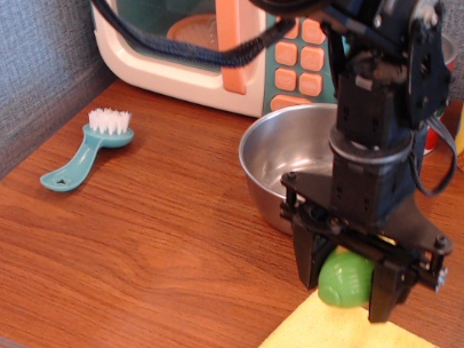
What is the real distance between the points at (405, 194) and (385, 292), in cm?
5.3
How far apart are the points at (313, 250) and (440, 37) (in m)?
0.139
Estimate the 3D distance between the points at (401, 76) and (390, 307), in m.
0.126
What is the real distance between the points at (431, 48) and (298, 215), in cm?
12.3
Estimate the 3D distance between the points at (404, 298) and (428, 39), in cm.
15.8
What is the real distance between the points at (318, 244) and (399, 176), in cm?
6.6
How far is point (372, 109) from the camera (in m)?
0.313
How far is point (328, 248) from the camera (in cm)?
41.1
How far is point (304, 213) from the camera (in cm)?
38.8
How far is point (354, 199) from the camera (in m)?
0.352
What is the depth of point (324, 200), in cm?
37.3
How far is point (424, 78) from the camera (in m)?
0.309
